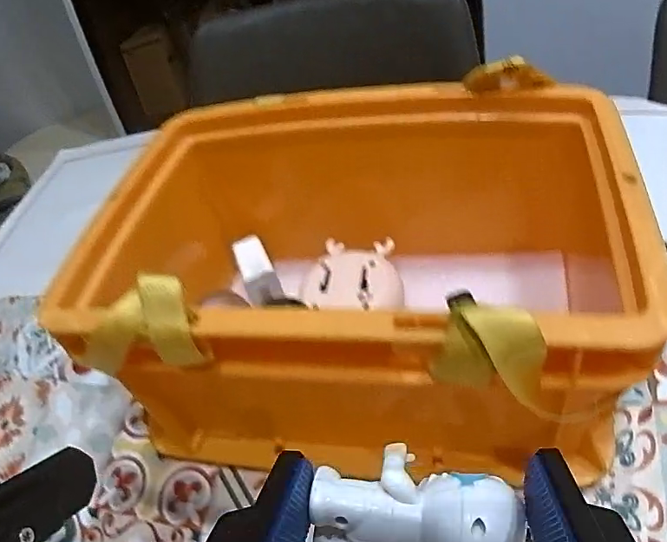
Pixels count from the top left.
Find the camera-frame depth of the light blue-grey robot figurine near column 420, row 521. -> 107 millimetres
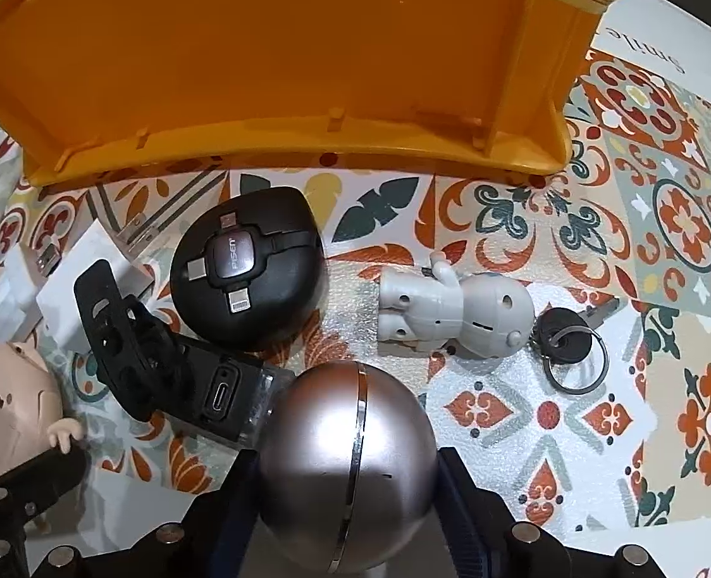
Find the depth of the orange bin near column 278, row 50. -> 119 millimetres
